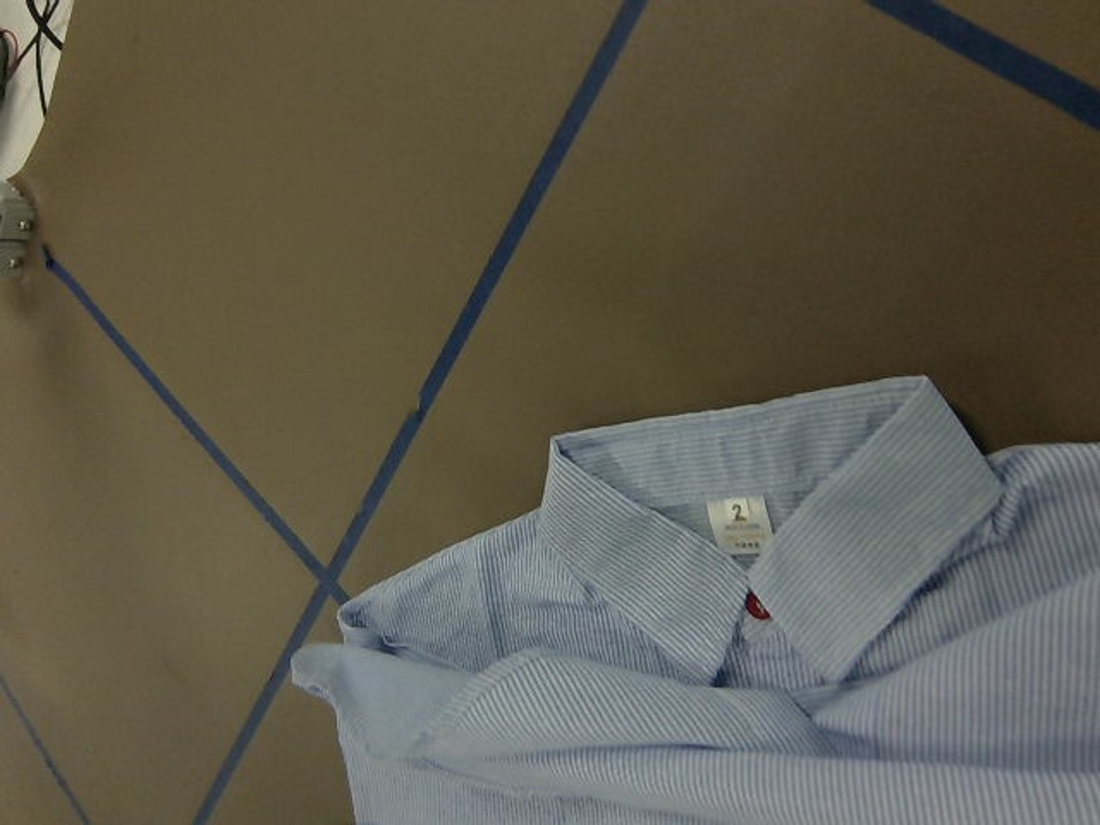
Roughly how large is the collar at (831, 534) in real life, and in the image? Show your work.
Actual size ≈ 16.8 cm
Edges: (581, 577), (990, 507)
Size in pixels = √((990 − 581)² + (577 − 507)²) = 415 px
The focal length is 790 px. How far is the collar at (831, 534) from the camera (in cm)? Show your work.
Distance from the camera = focal length × actual size / size in pixels = 790 × 16.8 / 415 = 32.0 cm
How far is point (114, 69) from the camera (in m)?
0.53
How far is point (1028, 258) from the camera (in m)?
0.27
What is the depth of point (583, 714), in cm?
34.8
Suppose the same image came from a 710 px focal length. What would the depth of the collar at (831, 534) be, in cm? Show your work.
Distance from the camera = focal length × actual size / size in pixels = 710 × 16.8 / 415 = 28.7 cm
